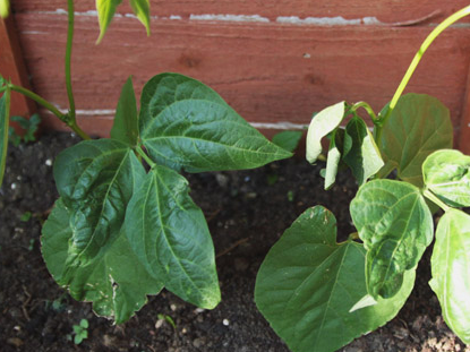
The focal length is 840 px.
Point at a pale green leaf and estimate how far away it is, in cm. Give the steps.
Position in the image: (319, 289)
Edge pixels: (288, 229), (348, 342)
Apparent size = sqrt((348 - 288)**2 + (342 - 229)**2) = 128 px
True size ~ 13.0 cm
Distance = focal length * true size / apparent size = 840 * 13.0 / 128 = 85.3 cm
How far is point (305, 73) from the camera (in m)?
1.028
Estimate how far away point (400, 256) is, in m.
0.763
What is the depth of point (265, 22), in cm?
98.8
